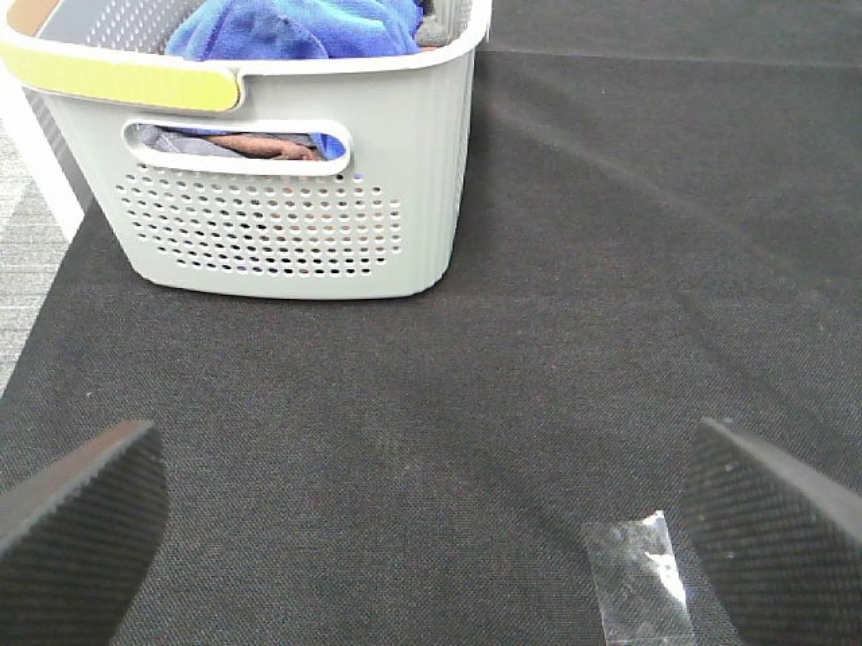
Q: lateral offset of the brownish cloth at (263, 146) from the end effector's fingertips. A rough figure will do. 11 cm to the left
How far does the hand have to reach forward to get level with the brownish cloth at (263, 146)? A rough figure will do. 39 cm
